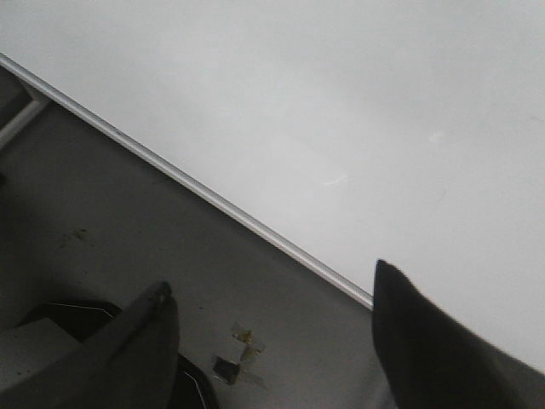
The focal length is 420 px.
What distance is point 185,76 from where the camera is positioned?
43.9cm

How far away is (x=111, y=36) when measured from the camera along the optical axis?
1.493 ft

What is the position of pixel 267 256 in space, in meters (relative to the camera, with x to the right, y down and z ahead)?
(-0.020, 0.152, 1.048)

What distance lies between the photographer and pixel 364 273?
1.460ft

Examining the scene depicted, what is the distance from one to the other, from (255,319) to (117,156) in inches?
21.16

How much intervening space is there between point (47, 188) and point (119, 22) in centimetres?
73.1

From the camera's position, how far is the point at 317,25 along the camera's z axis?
0.363 m

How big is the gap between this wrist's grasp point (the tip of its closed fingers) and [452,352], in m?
0.052

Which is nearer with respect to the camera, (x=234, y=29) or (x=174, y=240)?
(x=234, y=29)

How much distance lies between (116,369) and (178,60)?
1.327 ft

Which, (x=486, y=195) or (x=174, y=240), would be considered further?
(x=174, y=240)

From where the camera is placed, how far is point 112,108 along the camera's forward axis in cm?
49.3

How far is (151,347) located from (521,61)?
329mm

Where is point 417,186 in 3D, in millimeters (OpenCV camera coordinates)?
(130, -9, 383)

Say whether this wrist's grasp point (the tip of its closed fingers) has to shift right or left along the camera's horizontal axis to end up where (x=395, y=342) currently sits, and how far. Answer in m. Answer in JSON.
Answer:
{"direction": "right", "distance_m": 0.027}

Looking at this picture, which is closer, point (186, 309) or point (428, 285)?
point (428, 285)

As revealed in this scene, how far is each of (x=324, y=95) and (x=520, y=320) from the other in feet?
0.919

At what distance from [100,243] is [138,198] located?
0.138 meters

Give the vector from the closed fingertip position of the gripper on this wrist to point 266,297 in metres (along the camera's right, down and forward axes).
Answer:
(-0.022, 0.220, 0.909)

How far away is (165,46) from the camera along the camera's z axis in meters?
0.433

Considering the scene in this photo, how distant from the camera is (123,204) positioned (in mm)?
1040

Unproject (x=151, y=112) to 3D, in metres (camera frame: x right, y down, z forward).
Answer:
(-0.141, -0.094, 0.474)

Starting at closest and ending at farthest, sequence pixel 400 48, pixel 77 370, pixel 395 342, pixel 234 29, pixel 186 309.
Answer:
1. pixel 77 370
2. pixel 395 342
3. pixel 400 48
4. pixel 234 29
5. pixel 186 309

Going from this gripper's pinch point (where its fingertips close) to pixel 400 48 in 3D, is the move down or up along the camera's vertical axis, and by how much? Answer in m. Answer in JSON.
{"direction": "up", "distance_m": 0.152}

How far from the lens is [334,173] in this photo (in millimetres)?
413

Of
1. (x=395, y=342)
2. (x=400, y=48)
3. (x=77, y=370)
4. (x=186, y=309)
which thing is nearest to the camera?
(x=77, y=370)

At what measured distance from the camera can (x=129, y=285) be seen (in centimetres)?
99.4
